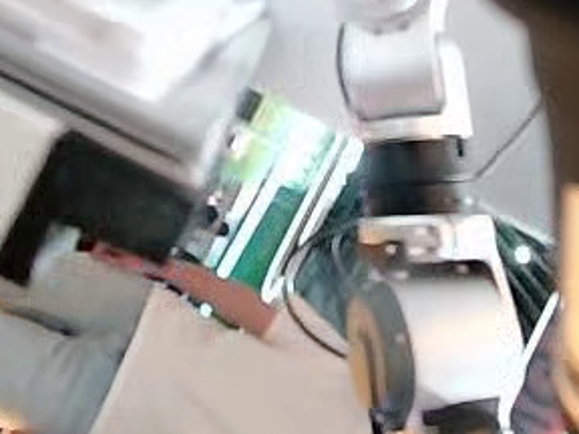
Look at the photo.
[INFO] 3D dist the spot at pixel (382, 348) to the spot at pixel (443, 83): 0.164 metres
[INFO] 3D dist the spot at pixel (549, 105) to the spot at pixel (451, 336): 0.287 metres
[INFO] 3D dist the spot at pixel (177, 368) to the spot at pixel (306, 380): 0.209 metres
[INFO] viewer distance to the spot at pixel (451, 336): 0.347 metres
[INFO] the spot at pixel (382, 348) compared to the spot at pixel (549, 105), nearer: The spot at pixel (549, 105)
